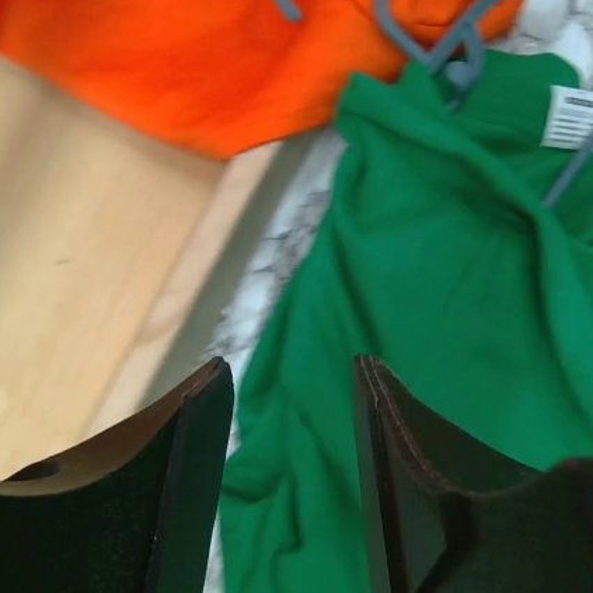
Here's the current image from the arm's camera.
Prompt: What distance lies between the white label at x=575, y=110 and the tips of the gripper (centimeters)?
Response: 22.2 centimeters

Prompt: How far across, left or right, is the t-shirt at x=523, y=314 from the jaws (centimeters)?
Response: 9.4 centimeters to the right

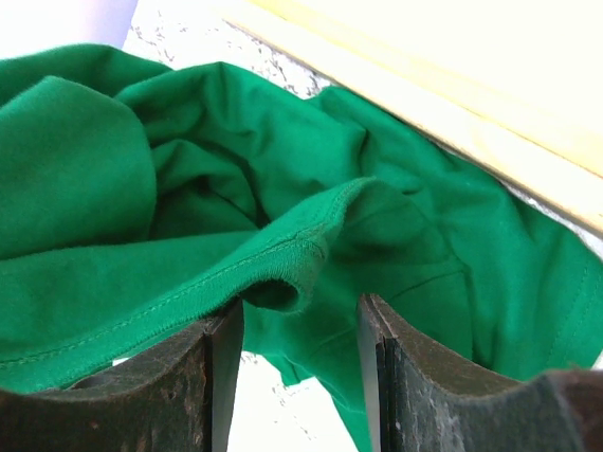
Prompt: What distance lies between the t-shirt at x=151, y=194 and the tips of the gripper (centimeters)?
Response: 9.7 centimeters

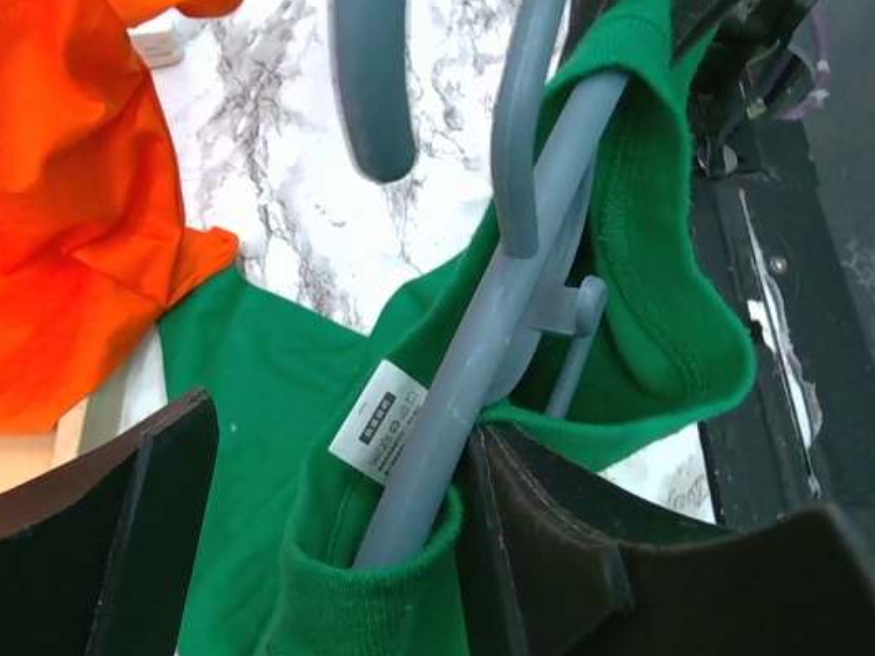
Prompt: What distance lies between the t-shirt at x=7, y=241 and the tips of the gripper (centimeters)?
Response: 35.9 centimeters

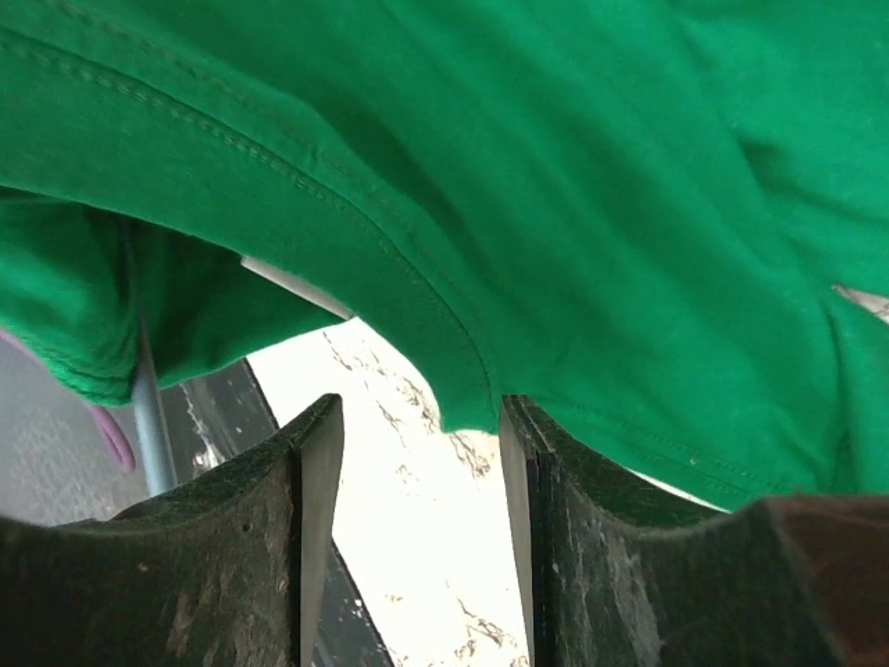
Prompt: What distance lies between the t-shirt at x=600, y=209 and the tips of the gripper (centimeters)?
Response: 10.6 centimeters

